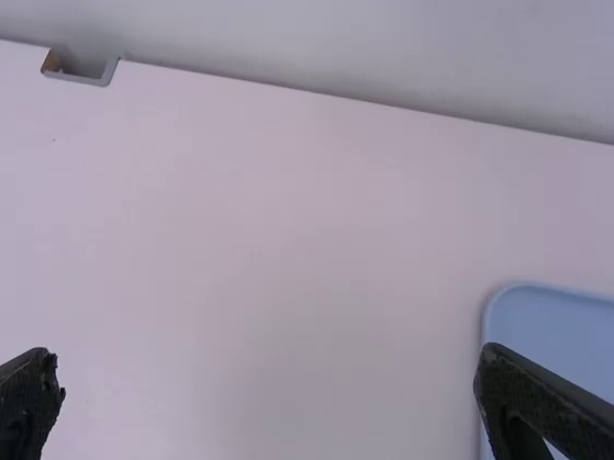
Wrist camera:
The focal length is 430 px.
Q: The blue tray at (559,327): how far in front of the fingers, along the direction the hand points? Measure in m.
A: 0.168 m
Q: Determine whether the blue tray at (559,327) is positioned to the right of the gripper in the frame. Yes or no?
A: yes
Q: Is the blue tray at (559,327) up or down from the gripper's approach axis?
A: down
